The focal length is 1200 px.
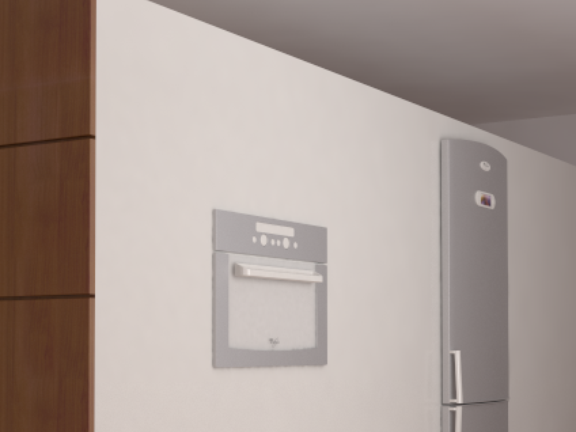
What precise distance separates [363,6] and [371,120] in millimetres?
945

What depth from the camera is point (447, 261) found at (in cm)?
471

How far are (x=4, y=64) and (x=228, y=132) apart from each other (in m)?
0.67

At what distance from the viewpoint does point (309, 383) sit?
3870mm

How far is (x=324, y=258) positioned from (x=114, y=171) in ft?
3.36

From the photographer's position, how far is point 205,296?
3.44 meters

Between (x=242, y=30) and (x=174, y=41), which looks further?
(x=242, y=30)

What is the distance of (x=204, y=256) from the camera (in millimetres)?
3447

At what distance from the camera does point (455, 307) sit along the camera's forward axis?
4.72 meters

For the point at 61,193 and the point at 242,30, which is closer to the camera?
the point at 61,193

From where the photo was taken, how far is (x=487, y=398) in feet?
16.0

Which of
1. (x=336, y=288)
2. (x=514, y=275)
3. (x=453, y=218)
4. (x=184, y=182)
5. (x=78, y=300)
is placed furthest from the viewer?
(x=514, y=275)

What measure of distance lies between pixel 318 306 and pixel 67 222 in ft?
3.58

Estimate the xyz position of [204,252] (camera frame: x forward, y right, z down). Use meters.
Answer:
(3.45, -0.24, 0.10)

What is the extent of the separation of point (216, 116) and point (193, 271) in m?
0.47

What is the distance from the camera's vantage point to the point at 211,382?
344cm

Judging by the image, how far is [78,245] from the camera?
3075 millimetres

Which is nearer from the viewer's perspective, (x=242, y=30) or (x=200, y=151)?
(x=200, y=151)

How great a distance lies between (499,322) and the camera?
5.04 metres

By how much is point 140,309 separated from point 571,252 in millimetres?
3347

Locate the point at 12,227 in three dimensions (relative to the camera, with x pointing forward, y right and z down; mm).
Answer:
(3204, -715, 33)

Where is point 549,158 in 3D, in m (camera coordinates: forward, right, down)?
(5.81, 1.27, -0.28)

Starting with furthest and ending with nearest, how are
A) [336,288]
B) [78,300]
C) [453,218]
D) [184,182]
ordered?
[453,218], [336,288], [184,182], [78,300]
